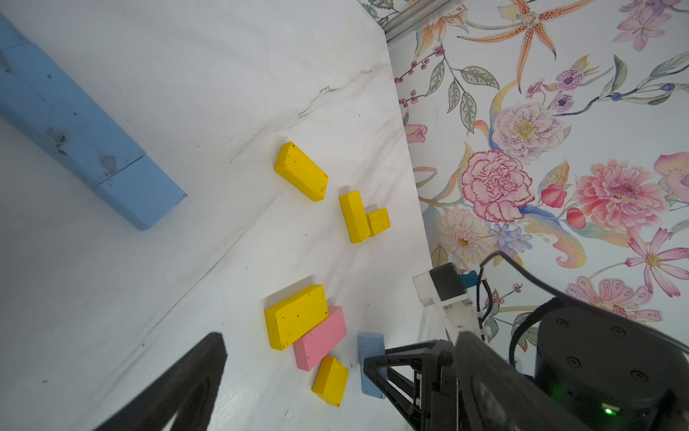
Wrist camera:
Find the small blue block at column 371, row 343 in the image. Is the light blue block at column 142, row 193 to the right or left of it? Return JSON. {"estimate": "left"}
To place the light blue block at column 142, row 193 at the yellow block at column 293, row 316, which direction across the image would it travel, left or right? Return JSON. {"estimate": "right"}
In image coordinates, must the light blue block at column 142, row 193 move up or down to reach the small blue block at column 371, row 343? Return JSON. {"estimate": "down"}
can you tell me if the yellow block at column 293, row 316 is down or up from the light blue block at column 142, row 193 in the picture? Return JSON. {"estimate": "down"}
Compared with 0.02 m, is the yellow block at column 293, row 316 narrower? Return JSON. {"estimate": false}
